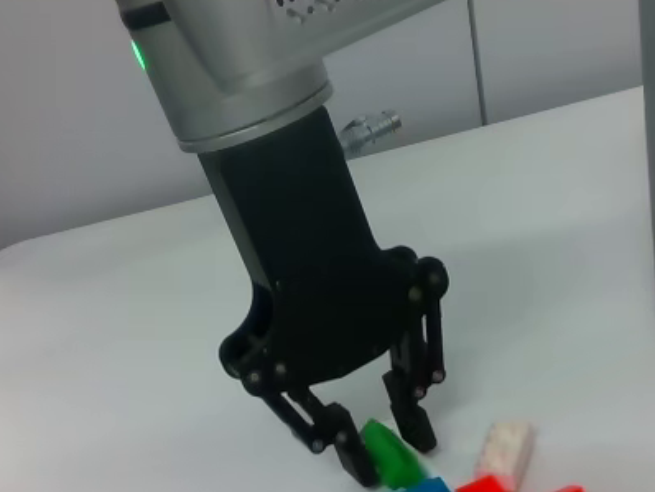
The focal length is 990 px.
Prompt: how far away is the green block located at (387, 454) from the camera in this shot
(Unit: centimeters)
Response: 39.1 centimeters

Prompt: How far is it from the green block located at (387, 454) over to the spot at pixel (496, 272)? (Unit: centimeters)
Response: 15.4 centimeters

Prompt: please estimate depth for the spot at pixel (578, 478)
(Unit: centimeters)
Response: 37.7 centimeters

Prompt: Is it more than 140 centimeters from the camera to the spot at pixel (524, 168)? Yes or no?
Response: no

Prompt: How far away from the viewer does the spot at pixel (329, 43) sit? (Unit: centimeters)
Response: 28.6 centimeters

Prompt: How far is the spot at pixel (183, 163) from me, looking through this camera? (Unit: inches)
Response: 26.7 inches

